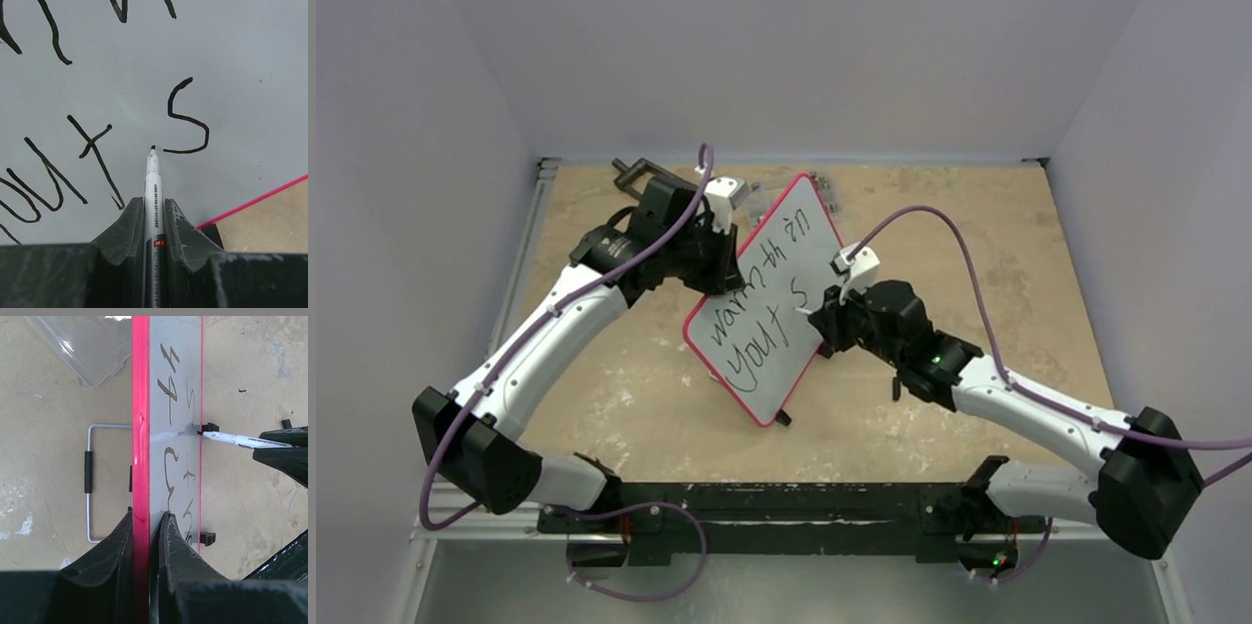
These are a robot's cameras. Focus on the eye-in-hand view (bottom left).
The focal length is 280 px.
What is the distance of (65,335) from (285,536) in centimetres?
43.4

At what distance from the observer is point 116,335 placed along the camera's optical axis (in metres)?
0.35

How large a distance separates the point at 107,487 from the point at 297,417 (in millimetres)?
314

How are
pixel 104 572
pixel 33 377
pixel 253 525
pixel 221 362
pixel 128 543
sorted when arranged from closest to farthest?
pixel 104 572 < pixel 128 543 < pixel 33 377 < pixel 221 362 < pixel 253 525

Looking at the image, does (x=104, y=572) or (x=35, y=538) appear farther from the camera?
(x=35, y=538)

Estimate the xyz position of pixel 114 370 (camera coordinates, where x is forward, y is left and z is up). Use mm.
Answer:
(355, 50, 127)

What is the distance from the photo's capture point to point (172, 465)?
0.16m

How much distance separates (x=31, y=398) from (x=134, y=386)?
0.895 ft

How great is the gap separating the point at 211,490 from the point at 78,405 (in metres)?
0.21

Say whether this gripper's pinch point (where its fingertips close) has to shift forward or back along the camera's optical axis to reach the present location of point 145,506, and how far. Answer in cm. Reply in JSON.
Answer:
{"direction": "back", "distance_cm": 4.2}

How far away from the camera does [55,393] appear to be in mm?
340

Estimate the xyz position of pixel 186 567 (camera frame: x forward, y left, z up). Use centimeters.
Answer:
(7.8, -0.9, -2.8)

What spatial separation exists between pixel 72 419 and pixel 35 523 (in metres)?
0.14

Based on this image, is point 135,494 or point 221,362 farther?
point 221,362

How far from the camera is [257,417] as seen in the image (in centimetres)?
41.0

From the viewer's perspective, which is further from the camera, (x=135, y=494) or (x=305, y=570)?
(x=305, y=570)

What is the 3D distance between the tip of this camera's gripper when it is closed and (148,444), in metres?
0.06

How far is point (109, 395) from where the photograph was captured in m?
0.35

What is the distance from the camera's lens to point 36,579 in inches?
1.44

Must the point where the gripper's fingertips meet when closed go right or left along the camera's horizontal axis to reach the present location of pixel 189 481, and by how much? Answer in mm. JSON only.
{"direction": "right", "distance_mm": 34}

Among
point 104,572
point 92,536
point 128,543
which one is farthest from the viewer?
point 92,536

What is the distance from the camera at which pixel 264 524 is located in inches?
16.78

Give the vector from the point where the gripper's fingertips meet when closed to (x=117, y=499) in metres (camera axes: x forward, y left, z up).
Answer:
(0.218, 0.045, -0.014)

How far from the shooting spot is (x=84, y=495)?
0.36 metres

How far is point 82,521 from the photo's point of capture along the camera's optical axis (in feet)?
1.17

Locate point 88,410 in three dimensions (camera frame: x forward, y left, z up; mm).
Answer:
(350, 82, 75)

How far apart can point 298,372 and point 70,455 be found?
366mm
